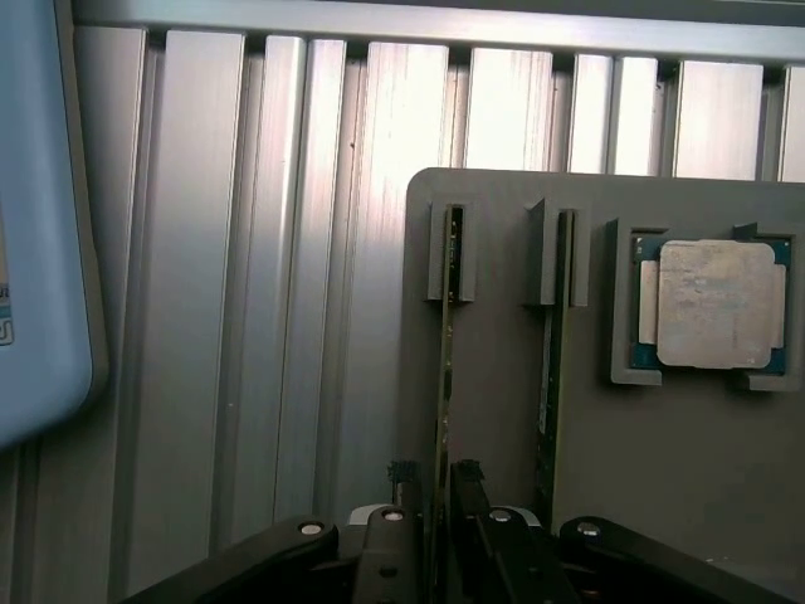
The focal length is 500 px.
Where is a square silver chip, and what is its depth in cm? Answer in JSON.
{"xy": [715, 306], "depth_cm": 16.6}
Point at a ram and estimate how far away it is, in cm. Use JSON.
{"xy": [444, 376], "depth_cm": 15.8}
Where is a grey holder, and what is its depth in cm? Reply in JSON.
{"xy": [705, 478], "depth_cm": 17.9}
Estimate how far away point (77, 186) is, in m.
0.17
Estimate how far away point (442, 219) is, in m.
0.17
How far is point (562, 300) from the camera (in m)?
0.16
